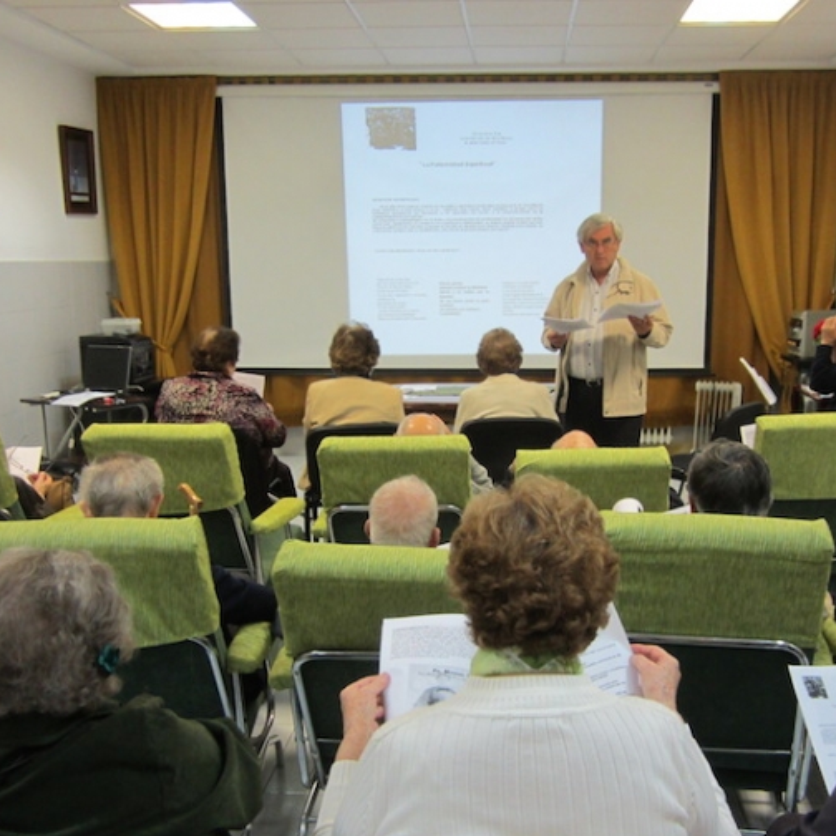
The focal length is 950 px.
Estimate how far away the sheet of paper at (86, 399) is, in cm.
557.6
